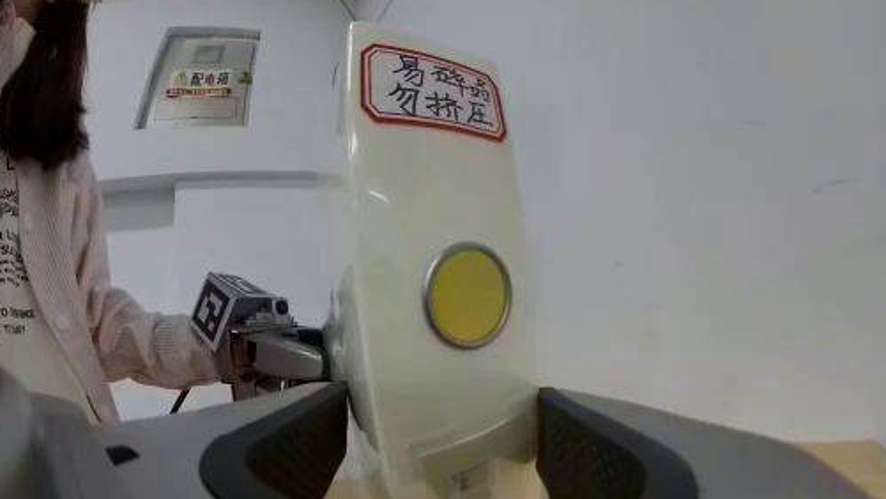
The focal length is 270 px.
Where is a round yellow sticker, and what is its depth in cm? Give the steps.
Location: (467, 294)
Edge pixels: (444, 342), (489, 252)
Size in pixels = √((489 − 444)² + (342 − 252)²) = 101 px
Real size ≈ 3.5 cm
Distance = focal length × real size / size in pixels = 270 × 3.5 / 101 = 9.4 cm
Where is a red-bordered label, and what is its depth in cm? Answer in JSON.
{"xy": [434, 91], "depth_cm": 9.3}
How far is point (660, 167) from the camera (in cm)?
27.8
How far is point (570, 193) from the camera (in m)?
0.39
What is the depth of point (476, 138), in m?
0.10
